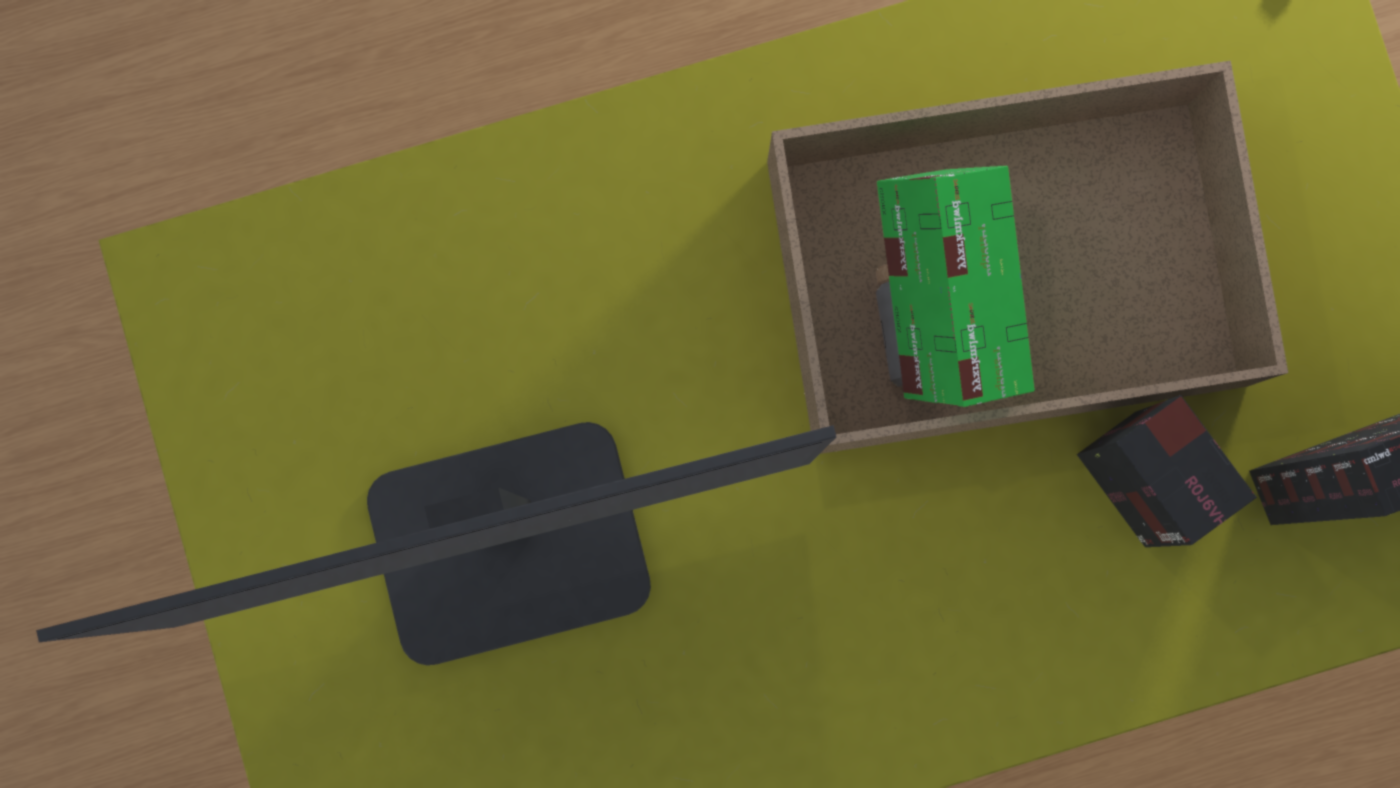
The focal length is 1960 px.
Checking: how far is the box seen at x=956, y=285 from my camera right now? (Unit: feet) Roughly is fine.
5

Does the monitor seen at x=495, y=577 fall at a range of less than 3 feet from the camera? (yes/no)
no

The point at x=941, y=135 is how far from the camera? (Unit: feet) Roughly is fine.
6

